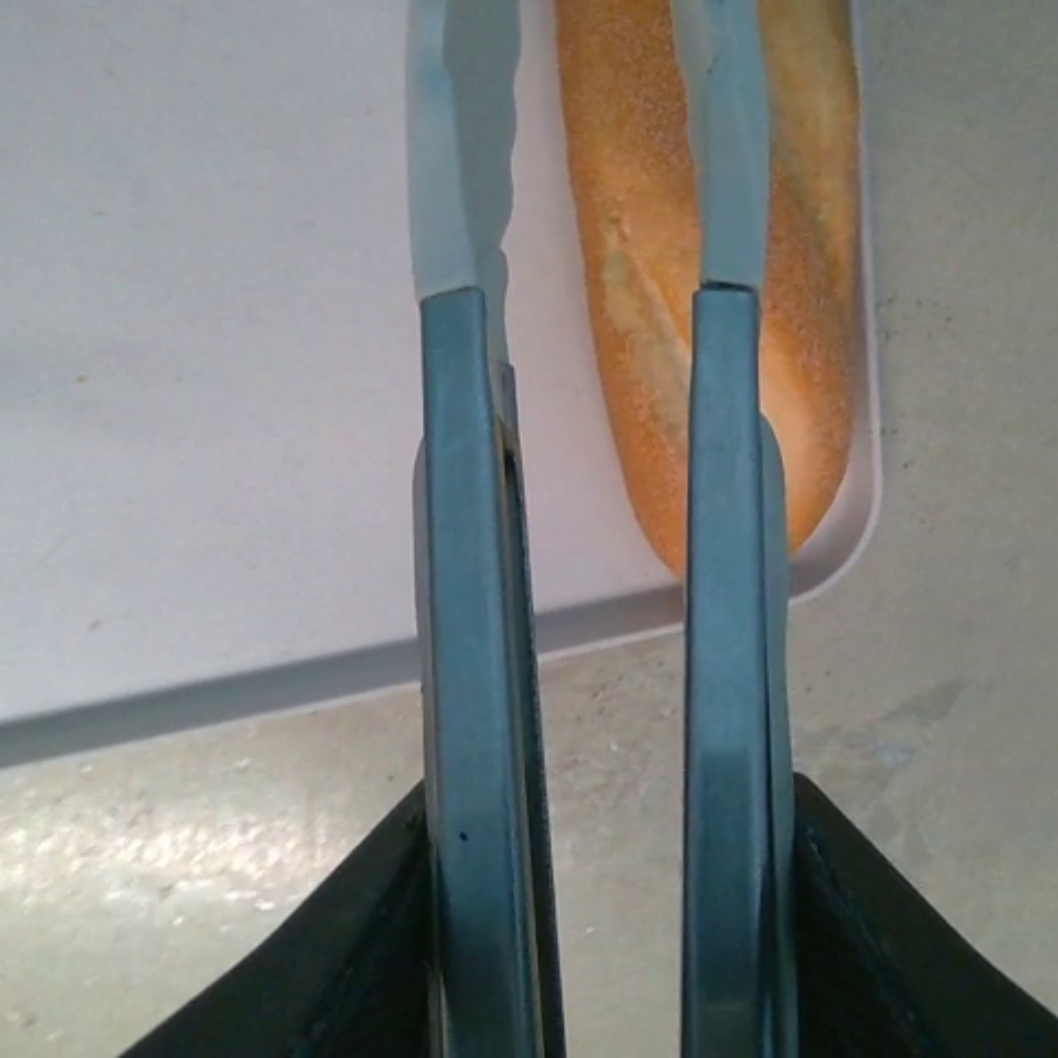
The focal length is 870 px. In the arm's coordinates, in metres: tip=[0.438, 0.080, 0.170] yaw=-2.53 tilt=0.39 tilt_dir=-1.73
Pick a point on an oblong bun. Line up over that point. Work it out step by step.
Oblong bun: pixel (655, 285)
Spot straight below the gripper: (613, 818)
Offset right in the picture ~ 0.043 m
Offset up in the picture ~ 0.064 m
Picture right, in the arm's axes = (cos(yaw), sin(yaw)) = (cos(-2.53), sin(-2.53)) = (-0.819, -0.574)
Picture up, in the arm's axes = (-sin(yaw), cos(yaw)) = (0.574, -0.819)
Move = offset right * picture right + offset up * picture up = 0.043 * (-0.819, -0.574) + 0.064 * (0.574, -0.819) = (0.002, -0.077) m
Target = tip + move = (0.438, 0.080) + (0.002, -0.077) = (0.440, 0.003) m
Length of the move = sqrt(0.002**2 + (-0.077)**2) = 0.077 m
Lined up before the move (within 0.02 m)? 0.077 >= 0.02, so no
